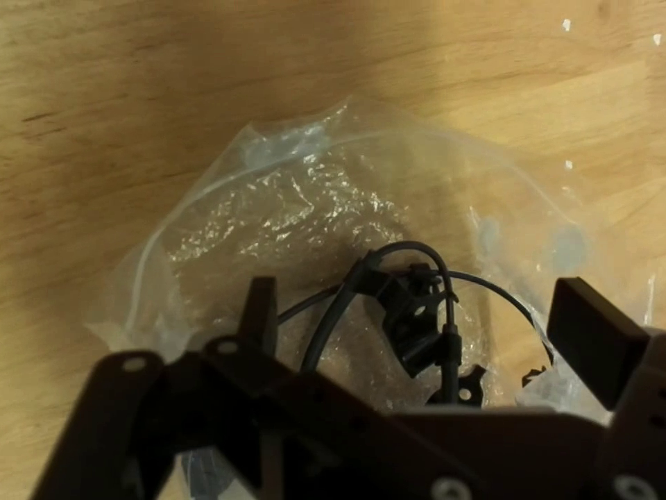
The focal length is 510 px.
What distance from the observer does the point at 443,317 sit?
0.288 m

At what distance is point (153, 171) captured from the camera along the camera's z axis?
22.7 cm

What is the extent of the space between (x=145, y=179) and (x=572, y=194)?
0.256m

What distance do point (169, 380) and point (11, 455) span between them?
0.177 m

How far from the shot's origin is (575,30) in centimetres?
29.9

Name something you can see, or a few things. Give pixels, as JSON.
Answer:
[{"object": "clear plastic bag", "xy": [297, 201]}, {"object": "cable", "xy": [327, 321]}]

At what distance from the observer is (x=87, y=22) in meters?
0.206

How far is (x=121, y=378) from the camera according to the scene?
100 mm

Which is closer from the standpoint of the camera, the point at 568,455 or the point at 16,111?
the point at 568,455

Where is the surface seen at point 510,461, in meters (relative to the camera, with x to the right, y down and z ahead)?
(0.029, 0.035, 0.084)

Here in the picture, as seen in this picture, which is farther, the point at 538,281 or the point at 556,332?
the point at 538,281

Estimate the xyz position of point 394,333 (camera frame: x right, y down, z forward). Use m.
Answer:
(0.032, 0.044, 0.267)

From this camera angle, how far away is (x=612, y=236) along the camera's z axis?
0.348m

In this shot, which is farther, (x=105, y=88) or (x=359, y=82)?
(x=359, y=82)

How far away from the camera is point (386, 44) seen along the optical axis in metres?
0.257

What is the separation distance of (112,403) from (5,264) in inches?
6.12

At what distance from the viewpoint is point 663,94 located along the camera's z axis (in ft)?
1.105

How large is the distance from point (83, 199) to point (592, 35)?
0.295 meters
